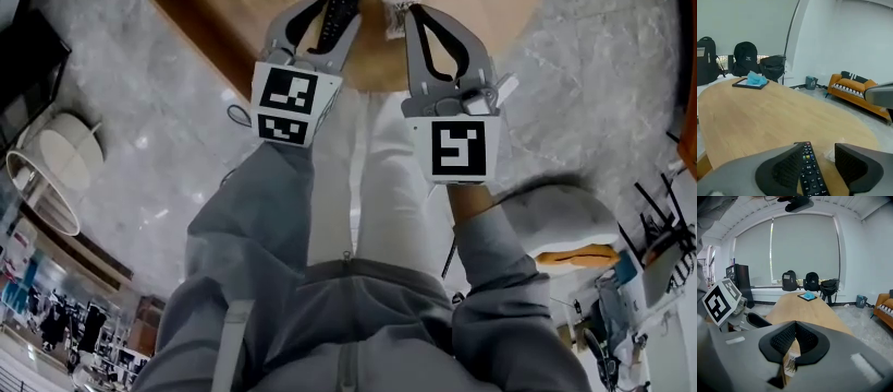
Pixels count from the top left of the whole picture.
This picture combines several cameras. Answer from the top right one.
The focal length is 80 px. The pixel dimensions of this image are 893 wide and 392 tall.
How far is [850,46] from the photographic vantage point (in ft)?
4.97

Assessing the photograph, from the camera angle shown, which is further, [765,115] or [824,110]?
[824,110]

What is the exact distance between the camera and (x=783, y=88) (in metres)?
0.56

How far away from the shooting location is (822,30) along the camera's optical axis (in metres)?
1.58

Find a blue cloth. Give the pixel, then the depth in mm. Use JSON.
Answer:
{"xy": [752, 83], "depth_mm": 528}

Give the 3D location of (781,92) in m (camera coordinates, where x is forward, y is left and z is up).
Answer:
(0.494, 0.083, 0.032)

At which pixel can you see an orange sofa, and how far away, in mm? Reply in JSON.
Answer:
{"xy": [854, 90], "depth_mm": 1219}

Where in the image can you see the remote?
(815, 185)

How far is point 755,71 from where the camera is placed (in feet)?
3.47

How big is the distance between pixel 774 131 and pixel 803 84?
1.82m

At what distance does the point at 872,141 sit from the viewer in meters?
0.19

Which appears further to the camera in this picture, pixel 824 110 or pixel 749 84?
pixel 749 84

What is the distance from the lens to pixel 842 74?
178.9 centimetres

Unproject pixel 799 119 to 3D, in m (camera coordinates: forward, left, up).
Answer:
(0.292, -0.014, -0.080)

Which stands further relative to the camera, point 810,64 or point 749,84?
point 810,64

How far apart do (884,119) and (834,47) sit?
2190 millimetres

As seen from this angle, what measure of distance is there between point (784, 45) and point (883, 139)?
2360 mm

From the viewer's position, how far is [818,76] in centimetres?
225.8

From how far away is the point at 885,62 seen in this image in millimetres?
1055

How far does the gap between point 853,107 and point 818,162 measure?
1.75m
